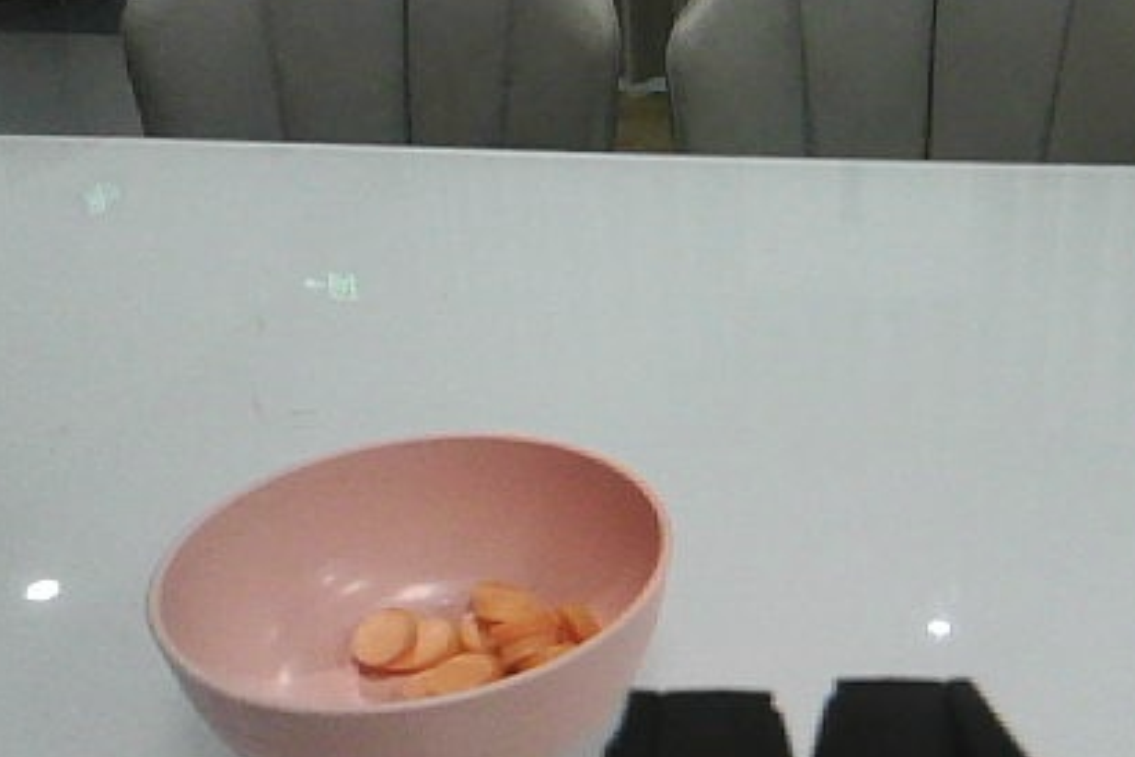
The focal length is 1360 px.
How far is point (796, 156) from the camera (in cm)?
131.2
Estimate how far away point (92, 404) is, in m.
0.577
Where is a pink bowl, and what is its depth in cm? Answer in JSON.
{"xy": [260, 592], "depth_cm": 39.3}
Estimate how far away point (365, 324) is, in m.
0.655
